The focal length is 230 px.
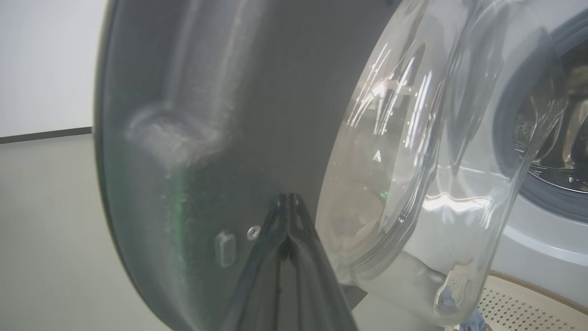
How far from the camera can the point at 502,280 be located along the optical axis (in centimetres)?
43.8

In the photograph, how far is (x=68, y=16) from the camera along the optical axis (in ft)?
2.66

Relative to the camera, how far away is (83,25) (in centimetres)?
84.2

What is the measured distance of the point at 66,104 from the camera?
3.143ft

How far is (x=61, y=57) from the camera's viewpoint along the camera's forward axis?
864mm

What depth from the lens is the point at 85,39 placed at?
34.19 inches

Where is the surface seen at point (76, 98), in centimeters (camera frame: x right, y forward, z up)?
(-96.1, 96.0, 27.7)

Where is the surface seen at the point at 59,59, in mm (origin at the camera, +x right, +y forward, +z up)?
(-951, 864, 413)

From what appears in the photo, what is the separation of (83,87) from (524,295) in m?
1.58

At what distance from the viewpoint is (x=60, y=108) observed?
0.96 m

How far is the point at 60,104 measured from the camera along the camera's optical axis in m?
0.95

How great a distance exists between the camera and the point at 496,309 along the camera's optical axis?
456 mm

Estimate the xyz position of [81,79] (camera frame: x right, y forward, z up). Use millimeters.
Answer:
(-910, 931, 350)
